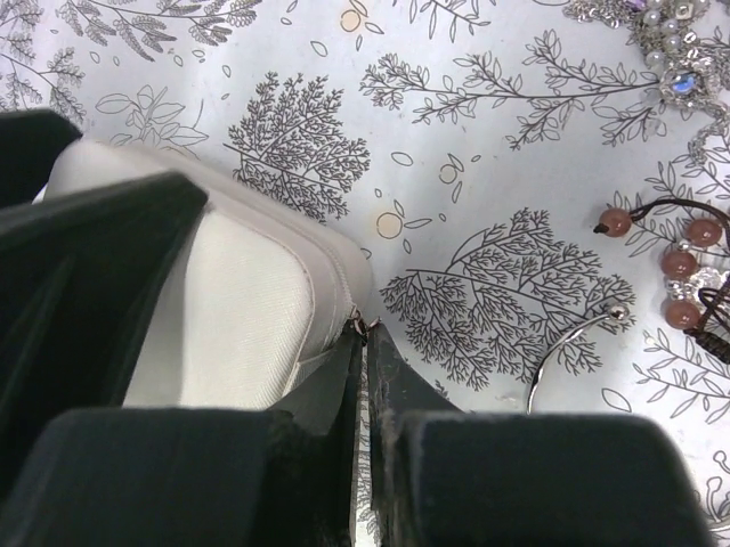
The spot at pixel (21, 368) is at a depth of 9.0 cm.
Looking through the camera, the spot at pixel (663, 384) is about 12.6 cm away.
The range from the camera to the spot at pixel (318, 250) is 12.4 cm.
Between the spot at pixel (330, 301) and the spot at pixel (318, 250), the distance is 1.5 cm.
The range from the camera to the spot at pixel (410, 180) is 14.9 cm.
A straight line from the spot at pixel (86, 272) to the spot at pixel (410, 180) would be 9.7 cm long.
